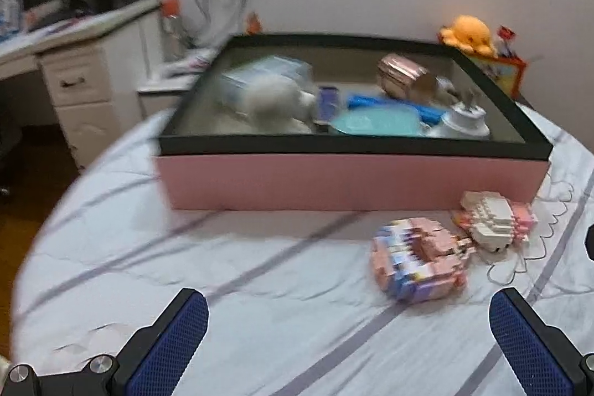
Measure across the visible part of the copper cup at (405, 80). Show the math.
Real size ≈ 6.9 cm
Edge pixels: (377, 68), (435, 93)
Apparent size = √((435 − 377)² + (93 − 68)²) = 63 px
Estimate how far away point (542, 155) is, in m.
0.222
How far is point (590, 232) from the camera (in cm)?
12.3
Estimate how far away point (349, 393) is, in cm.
14.0
